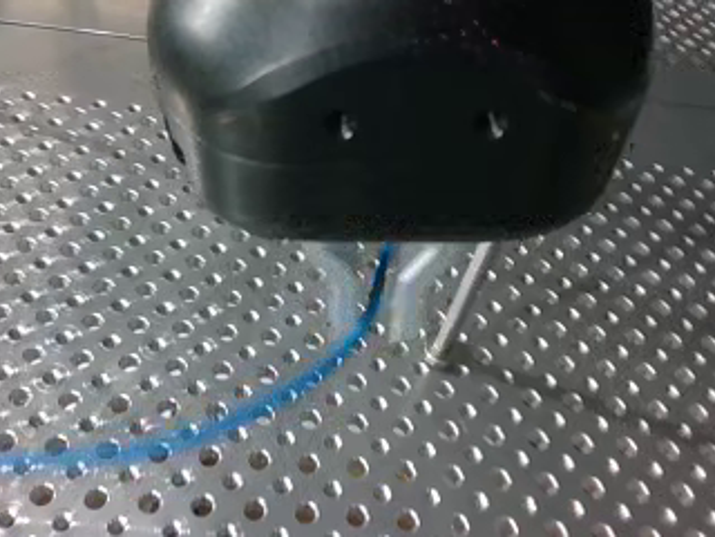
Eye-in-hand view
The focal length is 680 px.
Q: Are the camera and point (593, 224) separated by more than 30 cm? Write 1 for yes and 0 for no.
A: 1
Q: So is point (503, 390) further from the camera than 15 cm, would you say? Write 1 for yes and 0 for no.
A: 1
Q: From the camera, how far is point (137, 48)? Use centimeters. Digits only.
A: 43.3
Q: What depth would a depth sensor at the camera report for point (153, 491)? Use centimeters. Digits only.
A: 25.8
Q: What's the distance from my viewpoint to point (166, 229)? Use centimeters. Digits only.
A: 34.5
Q: distance camera point (159, 126)
Use centimeters. Digits only.
A: 38.9
